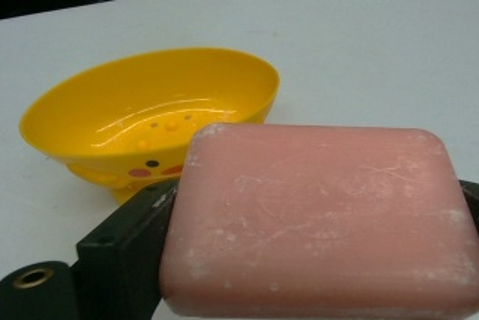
Question: Please check if the pink soap bar at (323, 232)'s width goes beyond 2.4 cm. (yes/no)
Answer: Yes.

Question: distance the pink soap bar at (323, 232) and the bowl at (112, 123)
Report lengths in cm.
Answer: 16.3 cm.

Question: Is it the bowl at (112, 123) or the pink soap bar at (323, 232) that's farther from the camera?
Answer: The bowl.

Question: What is the longest measurement of the pink soap bar at (323, 232)? Report lengths in cm.
Answer: 7.1 cm.

